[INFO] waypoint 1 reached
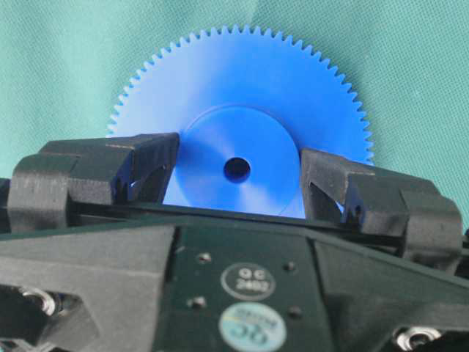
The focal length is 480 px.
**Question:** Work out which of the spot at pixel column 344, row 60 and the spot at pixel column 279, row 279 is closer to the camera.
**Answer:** The spot at pixel column 279, row 279.

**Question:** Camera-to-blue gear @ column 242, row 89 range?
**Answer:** 7.1 inches.

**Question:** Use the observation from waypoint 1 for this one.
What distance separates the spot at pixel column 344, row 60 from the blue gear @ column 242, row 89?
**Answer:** 1.6 inches.

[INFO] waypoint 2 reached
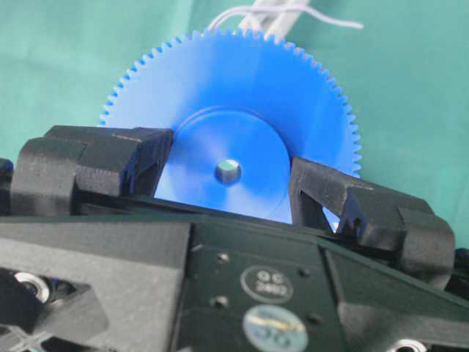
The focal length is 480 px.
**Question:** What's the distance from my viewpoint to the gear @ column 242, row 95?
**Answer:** 7.0 inches.

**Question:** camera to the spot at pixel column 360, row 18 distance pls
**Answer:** 12.2 inches.

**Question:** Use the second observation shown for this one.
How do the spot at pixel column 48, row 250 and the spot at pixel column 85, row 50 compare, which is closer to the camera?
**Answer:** The spot at pixel column 48, row 250.

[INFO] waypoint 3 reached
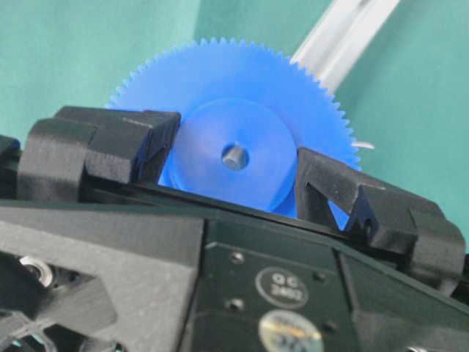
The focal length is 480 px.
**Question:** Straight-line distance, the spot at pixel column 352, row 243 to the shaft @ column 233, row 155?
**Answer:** 2.6 inches.

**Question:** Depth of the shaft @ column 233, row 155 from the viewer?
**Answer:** 7.0 inches.

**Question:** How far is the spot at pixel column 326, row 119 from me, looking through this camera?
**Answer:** 7.1 inches.

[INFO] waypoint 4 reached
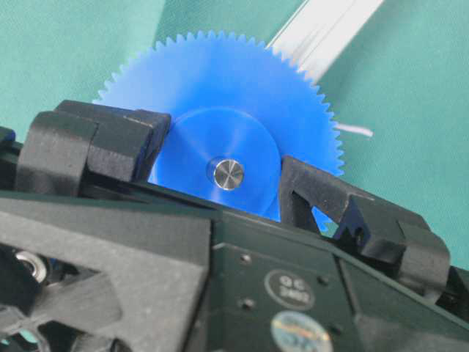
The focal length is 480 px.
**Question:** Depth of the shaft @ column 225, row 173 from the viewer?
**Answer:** 7.0 inches.

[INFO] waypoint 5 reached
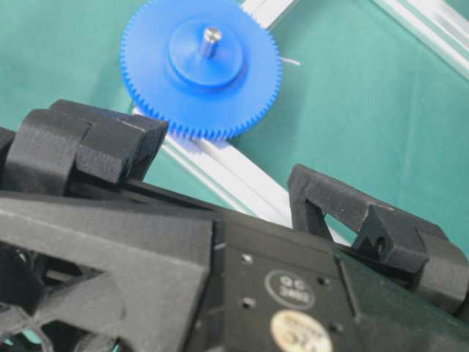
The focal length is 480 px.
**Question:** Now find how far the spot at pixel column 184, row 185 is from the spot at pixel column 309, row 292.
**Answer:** 10.3 inches.

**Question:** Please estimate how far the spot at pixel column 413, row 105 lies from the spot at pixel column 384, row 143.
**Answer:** 1.7 inches.

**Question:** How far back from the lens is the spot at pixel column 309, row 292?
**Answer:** 3.5 inches.

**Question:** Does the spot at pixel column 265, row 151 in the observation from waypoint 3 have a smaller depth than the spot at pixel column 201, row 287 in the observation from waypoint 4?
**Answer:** No.

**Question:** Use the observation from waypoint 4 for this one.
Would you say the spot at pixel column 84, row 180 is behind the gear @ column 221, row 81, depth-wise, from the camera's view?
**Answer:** No.

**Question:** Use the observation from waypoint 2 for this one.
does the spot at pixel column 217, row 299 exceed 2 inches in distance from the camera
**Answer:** Yes.

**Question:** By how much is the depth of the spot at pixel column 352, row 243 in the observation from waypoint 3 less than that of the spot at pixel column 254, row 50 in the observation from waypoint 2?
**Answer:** 1.8 inches.

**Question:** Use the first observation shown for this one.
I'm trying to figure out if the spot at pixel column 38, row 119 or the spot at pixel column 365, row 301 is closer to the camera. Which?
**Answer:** The spot at pixel column 365, row 301.

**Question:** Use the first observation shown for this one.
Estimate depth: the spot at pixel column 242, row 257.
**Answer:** 3.6 inches.

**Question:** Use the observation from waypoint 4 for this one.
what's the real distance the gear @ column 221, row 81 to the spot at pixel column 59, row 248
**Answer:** 4.0 inches.

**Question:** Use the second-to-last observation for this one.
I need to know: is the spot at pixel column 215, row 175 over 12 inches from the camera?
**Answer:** No.

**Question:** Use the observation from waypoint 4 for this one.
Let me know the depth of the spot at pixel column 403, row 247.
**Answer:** 4.8 inches.

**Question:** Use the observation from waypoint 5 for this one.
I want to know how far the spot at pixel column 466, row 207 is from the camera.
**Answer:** 14.5 inches.

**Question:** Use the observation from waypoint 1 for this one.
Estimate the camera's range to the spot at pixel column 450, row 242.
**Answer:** 4.5 inches.

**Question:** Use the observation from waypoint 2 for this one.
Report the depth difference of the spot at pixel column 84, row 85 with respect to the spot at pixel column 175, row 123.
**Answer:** 5.2 inches.

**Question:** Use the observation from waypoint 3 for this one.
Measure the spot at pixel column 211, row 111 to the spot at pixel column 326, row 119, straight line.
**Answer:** 1.7 inches.

